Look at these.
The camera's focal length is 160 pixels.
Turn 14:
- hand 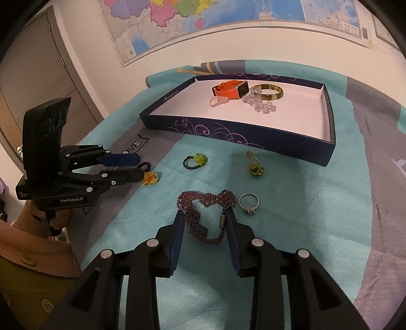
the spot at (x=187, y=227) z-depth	132 mm
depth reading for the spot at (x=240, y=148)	175 mm
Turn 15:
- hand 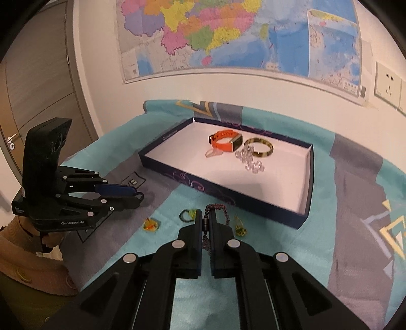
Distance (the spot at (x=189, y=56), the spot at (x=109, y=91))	695 mm
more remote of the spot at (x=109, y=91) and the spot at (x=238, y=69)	the spot at (x=109, y=91)
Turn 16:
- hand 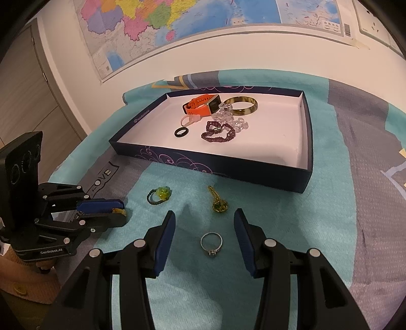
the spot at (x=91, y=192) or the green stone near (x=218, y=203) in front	the green stone near (x=218, y=203)
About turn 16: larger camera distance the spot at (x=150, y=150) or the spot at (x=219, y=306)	the spot at (x=150, y=150)
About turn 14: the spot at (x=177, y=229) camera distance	92 mm
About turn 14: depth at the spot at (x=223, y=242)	115 mm
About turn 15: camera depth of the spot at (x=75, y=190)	167 mm
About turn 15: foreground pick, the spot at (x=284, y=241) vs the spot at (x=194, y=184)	the spot at (x=284, y=241)
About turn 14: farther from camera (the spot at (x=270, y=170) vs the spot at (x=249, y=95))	the spot at (x=249, y=95)
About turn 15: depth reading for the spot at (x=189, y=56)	374 mm
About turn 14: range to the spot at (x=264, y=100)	230 mm
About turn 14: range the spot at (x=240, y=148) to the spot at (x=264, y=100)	128 mm
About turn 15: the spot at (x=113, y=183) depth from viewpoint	271 mm
